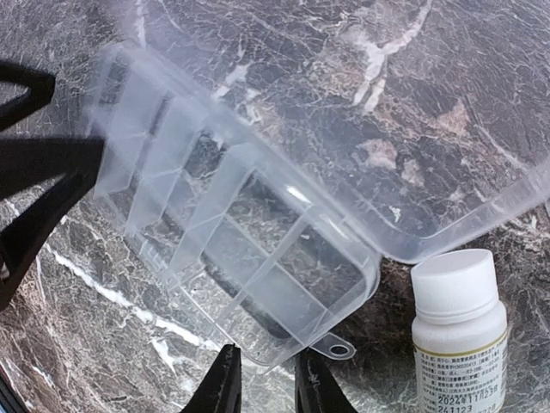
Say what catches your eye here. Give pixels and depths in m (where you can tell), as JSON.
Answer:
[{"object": "clear plastic compartment organizer box", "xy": [259, 233]}, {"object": "white pill bottle", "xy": [459, 330], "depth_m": 0.067}]

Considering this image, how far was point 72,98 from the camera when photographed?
0.145 meters

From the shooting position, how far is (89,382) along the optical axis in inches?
5.59

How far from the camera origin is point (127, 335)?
0.132m

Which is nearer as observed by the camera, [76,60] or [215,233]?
[215,233]

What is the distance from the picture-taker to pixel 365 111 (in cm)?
10.4

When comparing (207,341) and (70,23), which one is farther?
(70,23)

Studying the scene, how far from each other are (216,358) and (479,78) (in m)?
0.143

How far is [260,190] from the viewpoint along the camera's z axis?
11.3cm

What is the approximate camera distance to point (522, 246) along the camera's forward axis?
0.087 meters

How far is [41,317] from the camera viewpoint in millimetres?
153

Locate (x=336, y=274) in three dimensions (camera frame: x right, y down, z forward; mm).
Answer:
(26, 25, 106)

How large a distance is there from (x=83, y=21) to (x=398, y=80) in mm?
198

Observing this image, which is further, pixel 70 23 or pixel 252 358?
pixel 70 23

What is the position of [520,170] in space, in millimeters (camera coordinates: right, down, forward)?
(102, -15, 88)

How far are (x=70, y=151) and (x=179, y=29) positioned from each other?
0.084 m

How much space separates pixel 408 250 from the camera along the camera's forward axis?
10.0 centimetres
